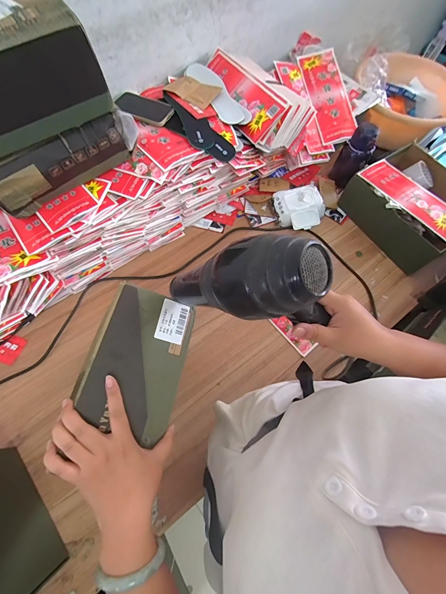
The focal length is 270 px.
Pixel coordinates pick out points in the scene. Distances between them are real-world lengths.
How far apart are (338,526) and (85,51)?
657mm

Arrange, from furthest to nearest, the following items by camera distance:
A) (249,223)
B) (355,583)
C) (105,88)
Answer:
(249,223) → (105,88) → (355,583)

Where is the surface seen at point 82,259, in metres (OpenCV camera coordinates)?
(-0.354, -0.095, 0.682)

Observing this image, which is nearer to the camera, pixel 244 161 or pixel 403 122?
pixel 244 161

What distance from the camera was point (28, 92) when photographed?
42.3 centimetres

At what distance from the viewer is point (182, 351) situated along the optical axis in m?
0.425

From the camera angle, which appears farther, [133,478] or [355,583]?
[133,478]

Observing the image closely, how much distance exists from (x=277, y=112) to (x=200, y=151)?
0.798 feet

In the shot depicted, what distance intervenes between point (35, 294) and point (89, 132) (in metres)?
0.393

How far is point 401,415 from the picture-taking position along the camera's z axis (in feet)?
0.762

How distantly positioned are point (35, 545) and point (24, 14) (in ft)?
2.871

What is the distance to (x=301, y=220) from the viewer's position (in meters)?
0.827

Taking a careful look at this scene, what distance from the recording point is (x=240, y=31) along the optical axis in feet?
2.600

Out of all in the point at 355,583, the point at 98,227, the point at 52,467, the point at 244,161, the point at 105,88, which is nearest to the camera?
the point at 355,583

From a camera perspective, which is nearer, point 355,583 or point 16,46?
point 355,583

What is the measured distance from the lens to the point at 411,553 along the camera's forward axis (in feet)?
0.528

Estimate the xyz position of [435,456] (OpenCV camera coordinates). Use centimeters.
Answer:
(15.4, 11.6, 19.6)

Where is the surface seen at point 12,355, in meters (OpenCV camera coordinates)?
(-0.536, 0.149, 0.688)

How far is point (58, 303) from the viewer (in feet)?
2.412

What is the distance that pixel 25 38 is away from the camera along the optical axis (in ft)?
1.251

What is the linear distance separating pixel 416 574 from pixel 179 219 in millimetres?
795

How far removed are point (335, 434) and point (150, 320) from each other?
0.933 feet

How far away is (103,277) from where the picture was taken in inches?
30.20
